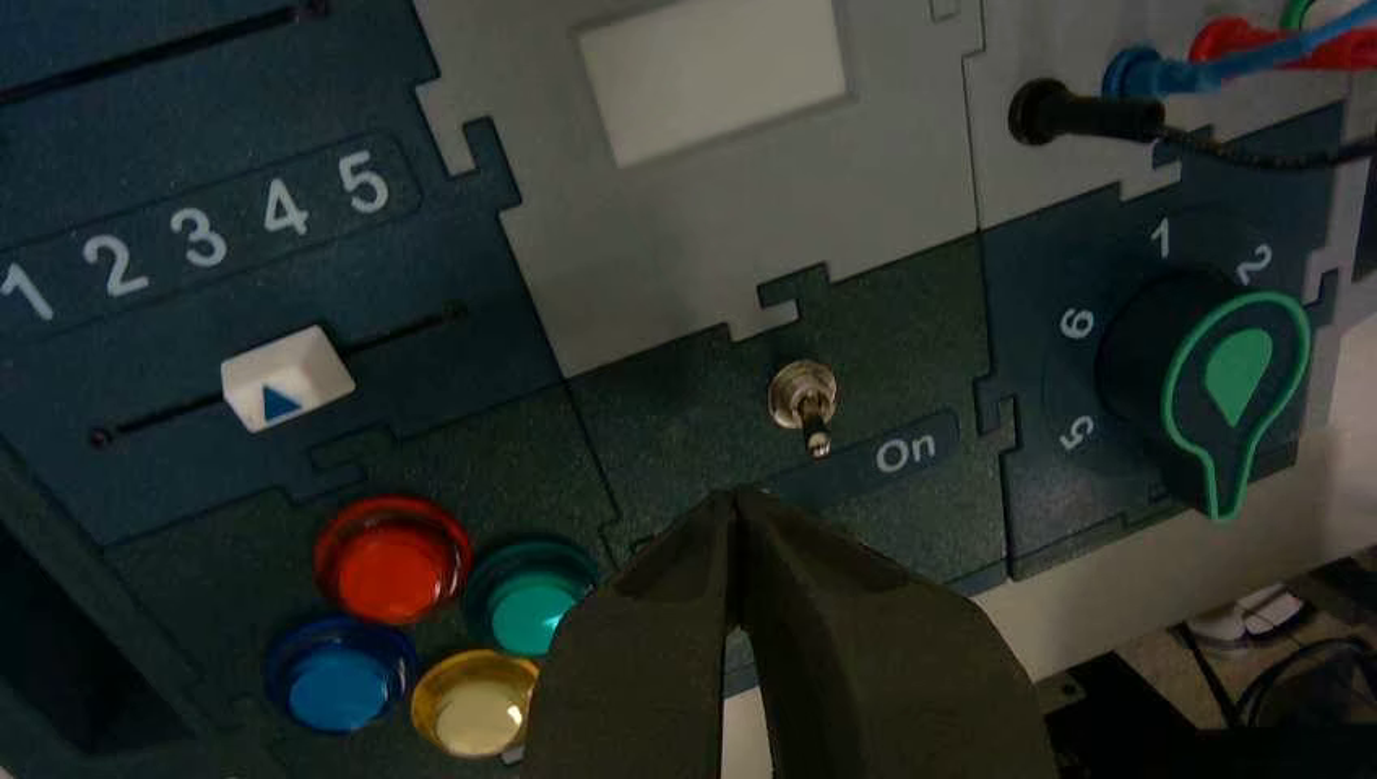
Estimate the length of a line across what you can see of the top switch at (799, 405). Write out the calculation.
Physical span ≈ 1.6 cm
Endpoints: (767, 400), (834, 412)
Span in pixels = √((834 − 767)² + (412 − 400)²) = 68 px
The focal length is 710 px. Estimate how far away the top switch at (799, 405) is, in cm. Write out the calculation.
Distance = focal length × physical span ÷ span in pixels = 710 × 1.6 ÷ 68 = 16.7 cm
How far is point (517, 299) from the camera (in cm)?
14.1
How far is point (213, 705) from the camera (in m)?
0.16
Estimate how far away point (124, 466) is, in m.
0.13
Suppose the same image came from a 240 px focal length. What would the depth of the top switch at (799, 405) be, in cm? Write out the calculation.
Distance = focal length × physical span ÷ span in pixels = 240 × 1.6 ÷ 68 = 5.6 cm
